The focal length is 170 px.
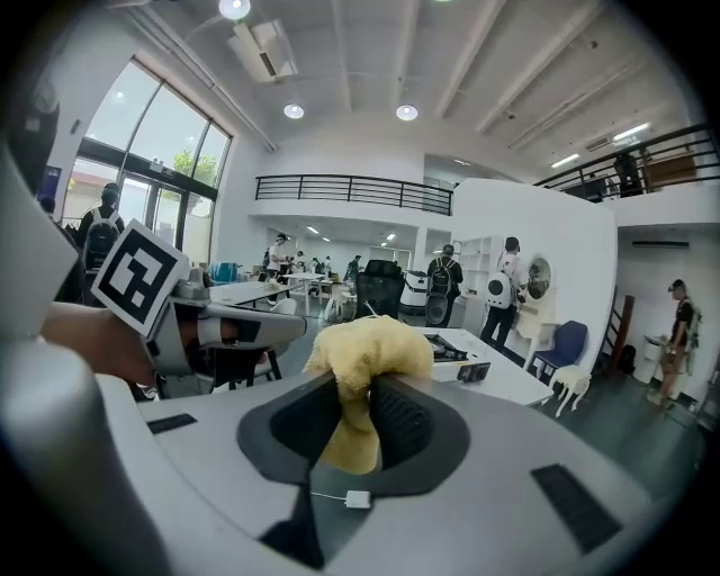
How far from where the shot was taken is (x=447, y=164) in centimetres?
453.2

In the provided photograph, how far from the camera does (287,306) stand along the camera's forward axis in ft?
3.76

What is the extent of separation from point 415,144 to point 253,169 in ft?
16.58

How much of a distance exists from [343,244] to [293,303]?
573.5cm

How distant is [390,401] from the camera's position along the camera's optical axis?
8.1 cm

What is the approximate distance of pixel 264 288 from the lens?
5.507 ft

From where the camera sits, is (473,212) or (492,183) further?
(473,212)

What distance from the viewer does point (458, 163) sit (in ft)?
14.18

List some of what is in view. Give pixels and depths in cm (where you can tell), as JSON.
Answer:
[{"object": "table", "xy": [512, 379]}, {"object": "stove", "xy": [451, 348], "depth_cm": 57.3}, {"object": "cloth", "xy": [367, 360], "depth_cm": 9.6}]

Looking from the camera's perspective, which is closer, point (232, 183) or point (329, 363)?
point (329, 363)

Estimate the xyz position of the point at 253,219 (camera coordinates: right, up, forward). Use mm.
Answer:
(-3367, 2144, 4800)

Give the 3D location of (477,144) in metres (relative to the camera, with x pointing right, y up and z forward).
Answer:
(3.876, 4.603, 3.873)

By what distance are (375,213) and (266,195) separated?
3.50 meters

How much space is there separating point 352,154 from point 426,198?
2567 mm

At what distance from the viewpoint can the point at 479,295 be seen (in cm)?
279.6

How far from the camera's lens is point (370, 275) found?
68.39 inches

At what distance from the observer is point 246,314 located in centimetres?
12.7

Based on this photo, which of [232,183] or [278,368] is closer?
[278,368]
